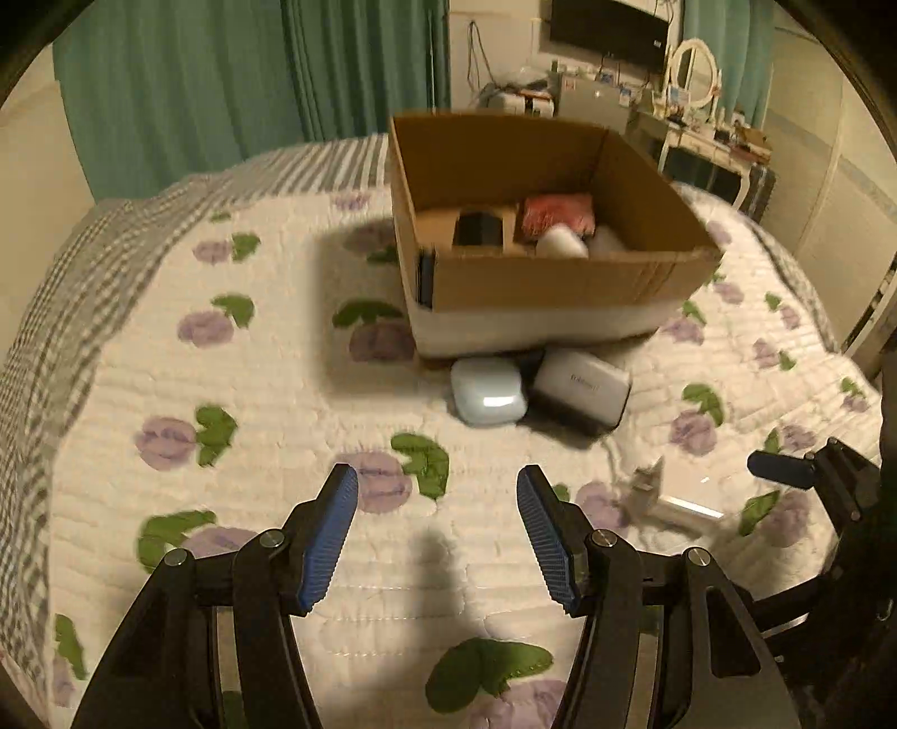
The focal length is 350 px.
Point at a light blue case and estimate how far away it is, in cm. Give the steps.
Position in the image: (488, 390)
Endpoints: (452, 397), (522, 385)
Size in pixels = √((522 - 452)² + (397 - 385)²) = 71 px
True size ≈ 4.5 cm
Depth = focal length · true size / size in pixels = 350 · 4.5 / 71 = 22.2 cm
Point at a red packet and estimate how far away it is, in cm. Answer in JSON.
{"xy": [558, 212], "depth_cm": 28.0}
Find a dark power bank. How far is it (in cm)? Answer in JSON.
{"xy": [583, 390], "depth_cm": 20.1}
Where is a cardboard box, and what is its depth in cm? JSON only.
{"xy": [567, 281], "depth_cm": 16.4}
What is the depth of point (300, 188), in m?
0.335
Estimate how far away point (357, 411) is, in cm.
20.4
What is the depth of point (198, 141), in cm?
77.6
